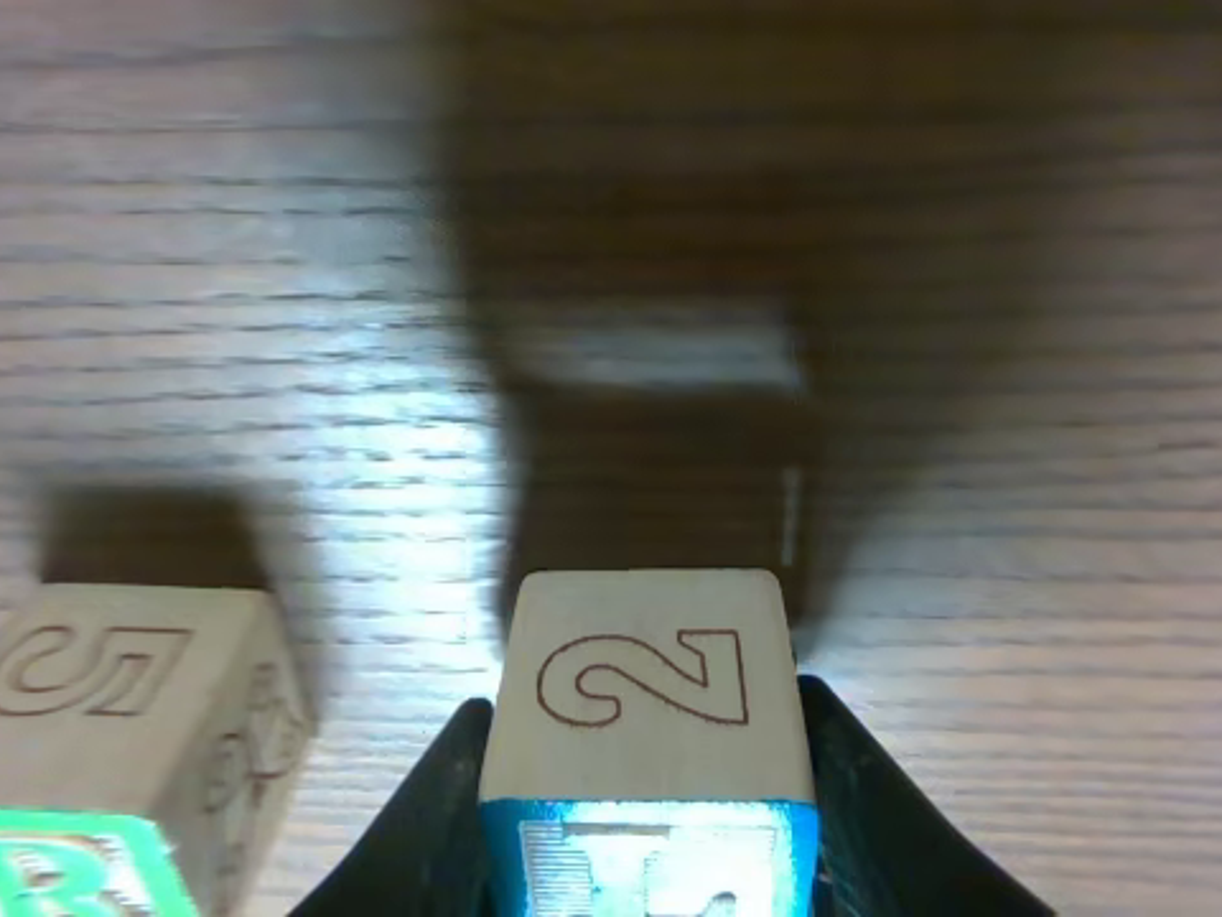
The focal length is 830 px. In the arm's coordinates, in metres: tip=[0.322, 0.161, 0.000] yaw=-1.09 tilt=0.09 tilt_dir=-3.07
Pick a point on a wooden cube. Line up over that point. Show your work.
Wooden cube: pixel (647, 790)
Spot straight below the gripper: (623, 682)
Error right in the image ≈ 0.004 m
Error up in the image ≈ 0.016 m, ignoring height (the point only appears below the landing spot because of the viewpoint)
Image right, in the arm's axes = (cos(yaw), sin(yaw)) = (cos(-1.09), sin(-1.09)) = (0.462, -0.887)
Image up, in the arm's axes = (-sin(yaw), cos(yaw)) = (0.887, 0.462)
Move = error right * image right + error up * image up = 0.004 * (0.462, -0.887) + 0.016 * (0.887, 0.462) = (0.016, 0.004) m
Target = tip + move = (0.322, 0.161) + (0.016, 0.004) = (0.338, 0.165) m
Length of the move = sqrt(0.016^2 + 0.004^2) = 0.016 m
Lined up before the move (within 0.02 m)? 0.016 < 0.02, so yes
